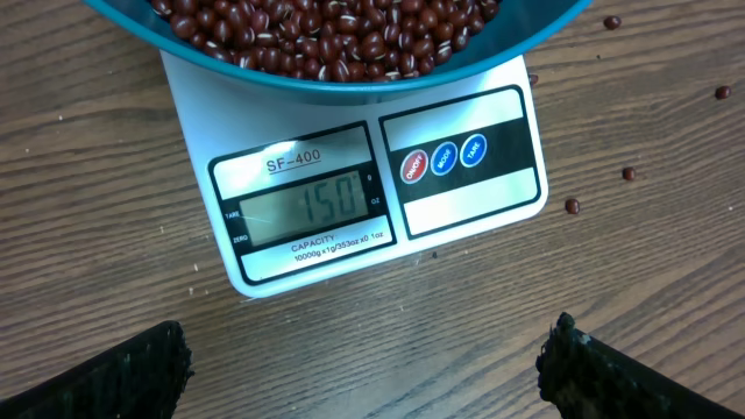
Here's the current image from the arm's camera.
Side offset from my fingertips to the scale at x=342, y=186, in mm? 13 millimeters to the left
What distance along the pointing axis separates the jaws from the scale, in mm? 81 millimeters
